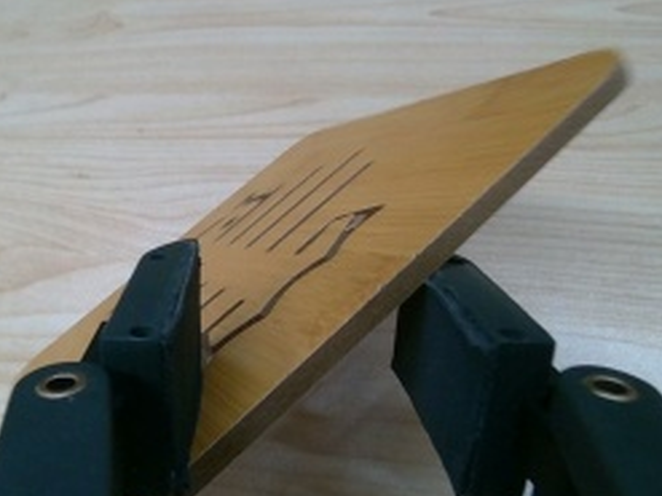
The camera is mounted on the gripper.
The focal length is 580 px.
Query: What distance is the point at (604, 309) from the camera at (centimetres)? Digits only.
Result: 18.3
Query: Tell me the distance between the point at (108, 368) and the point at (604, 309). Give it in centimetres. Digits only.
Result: 15.6
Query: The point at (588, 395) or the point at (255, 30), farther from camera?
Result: point at (255, 30)
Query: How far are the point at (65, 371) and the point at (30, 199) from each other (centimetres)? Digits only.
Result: 20.9
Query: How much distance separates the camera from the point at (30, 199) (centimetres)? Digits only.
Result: 24.8
